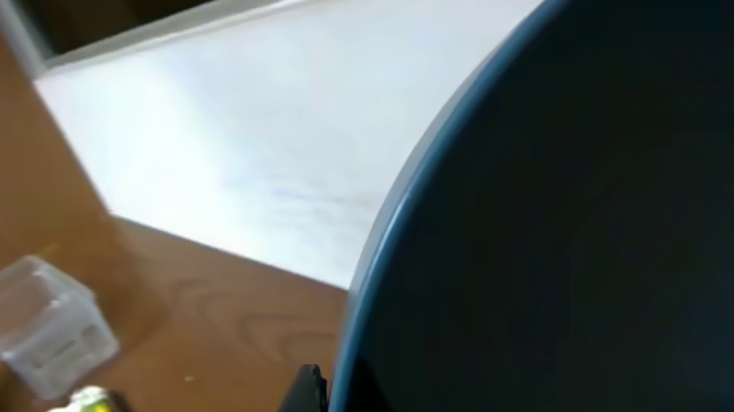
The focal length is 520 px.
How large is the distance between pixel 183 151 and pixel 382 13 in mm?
468

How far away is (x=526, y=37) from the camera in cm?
7.9

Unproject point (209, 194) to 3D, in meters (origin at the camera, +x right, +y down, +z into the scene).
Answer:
(-0.250, -0.018, 0.797)

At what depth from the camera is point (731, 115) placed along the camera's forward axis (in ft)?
0.382

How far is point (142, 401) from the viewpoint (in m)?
0.594

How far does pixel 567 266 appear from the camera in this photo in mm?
122

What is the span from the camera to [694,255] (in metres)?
0.129

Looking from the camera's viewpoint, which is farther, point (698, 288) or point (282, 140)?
point (282, 140)

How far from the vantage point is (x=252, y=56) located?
0.546 m

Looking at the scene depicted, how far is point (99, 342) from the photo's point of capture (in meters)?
0.669

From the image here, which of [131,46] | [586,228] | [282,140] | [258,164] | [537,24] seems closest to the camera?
[537,24]

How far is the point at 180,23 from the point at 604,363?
648 millimetres

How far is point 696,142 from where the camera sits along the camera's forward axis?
11.8cm

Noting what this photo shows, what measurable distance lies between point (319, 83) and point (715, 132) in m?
0.416

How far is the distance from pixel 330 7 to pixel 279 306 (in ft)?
1.315

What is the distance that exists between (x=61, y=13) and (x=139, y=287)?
0.625 metres

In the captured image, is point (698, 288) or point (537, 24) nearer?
point (537, 24)

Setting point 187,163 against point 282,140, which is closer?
point 282,140

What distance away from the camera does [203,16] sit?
1.982 feet

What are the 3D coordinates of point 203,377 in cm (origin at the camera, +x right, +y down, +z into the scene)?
(-19.9, 20.8, 60.4)

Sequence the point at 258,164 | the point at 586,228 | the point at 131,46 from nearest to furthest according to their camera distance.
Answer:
the point at 586,228 < the point at 258,164 < the point at 131,46

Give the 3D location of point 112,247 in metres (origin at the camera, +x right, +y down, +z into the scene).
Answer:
(-0.531, 0.086, 1.027)
